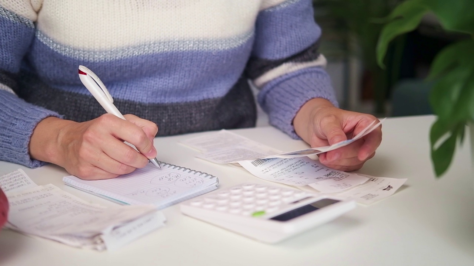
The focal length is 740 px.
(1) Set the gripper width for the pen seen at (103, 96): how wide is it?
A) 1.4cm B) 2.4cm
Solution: A)
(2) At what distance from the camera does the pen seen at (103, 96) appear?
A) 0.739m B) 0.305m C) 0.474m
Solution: A)
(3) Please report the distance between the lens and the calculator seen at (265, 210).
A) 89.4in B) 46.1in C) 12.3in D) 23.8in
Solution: D)
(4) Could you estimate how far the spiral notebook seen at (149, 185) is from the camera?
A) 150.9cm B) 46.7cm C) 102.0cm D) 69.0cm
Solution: D)
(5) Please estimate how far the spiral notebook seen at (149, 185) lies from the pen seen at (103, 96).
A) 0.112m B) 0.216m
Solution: A)
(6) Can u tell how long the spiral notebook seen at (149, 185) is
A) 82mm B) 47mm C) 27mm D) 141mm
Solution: D)
